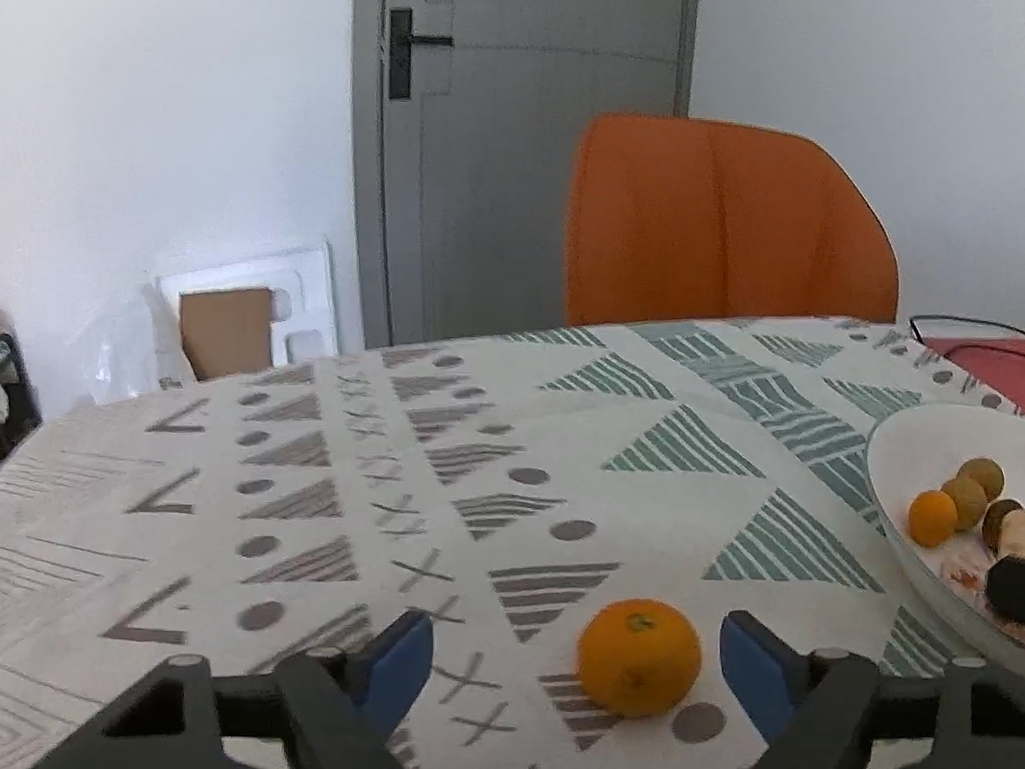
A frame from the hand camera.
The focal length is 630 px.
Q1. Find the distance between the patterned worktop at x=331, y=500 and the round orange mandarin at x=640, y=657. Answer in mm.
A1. ~162 millimetres.

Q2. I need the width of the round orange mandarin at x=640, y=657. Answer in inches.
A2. ~1.5 inches.

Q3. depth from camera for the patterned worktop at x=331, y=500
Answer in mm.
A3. ~268 millimetres.

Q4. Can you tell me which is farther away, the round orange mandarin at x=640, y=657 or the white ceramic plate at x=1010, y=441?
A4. The white ceramic plate.

